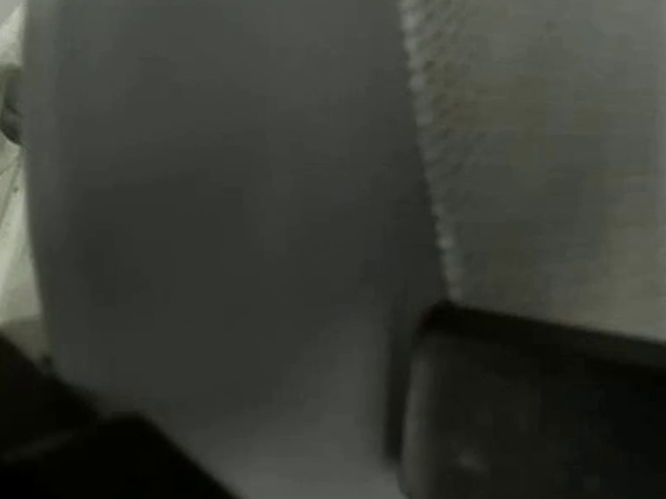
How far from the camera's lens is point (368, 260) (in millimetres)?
144

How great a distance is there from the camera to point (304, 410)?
0.144 metres

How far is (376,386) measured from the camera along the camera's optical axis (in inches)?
5.93

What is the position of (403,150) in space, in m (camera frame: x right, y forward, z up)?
(0.008, 0.143, 0.011)

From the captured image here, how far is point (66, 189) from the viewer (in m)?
0.121

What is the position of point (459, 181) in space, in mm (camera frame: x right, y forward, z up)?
(14, 149, 8)

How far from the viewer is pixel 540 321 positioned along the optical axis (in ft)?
0.503

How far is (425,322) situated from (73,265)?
46 mm

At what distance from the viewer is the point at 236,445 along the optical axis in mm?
139

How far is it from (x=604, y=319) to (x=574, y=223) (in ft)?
0.049

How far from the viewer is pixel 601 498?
0.143m

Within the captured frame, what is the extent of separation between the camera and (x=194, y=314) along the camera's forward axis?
0.433 ft

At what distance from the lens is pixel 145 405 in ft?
0.426

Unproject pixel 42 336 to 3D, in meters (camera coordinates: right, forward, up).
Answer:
(-0.029, 0.120, -0.009)
